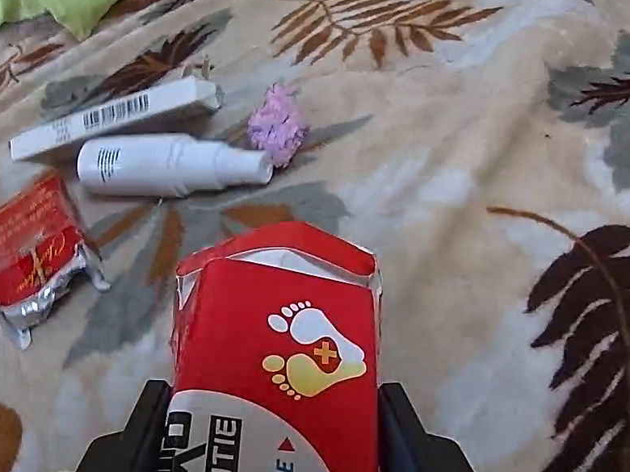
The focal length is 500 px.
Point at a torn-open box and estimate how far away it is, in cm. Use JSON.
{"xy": [279, 398], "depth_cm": 10.0}
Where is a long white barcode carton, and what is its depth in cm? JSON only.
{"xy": [117, 120], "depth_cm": 23.2}
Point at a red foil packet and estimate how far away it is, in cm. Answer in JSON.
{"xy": [34, 254], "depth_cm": 21.1}
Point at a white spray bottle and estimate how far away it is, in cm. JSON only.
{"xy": [165, 166], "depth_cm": 22.0}
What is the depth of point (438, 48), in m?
0.256
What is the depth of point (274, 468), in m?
0.090
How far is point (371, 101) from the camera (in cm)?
24.0
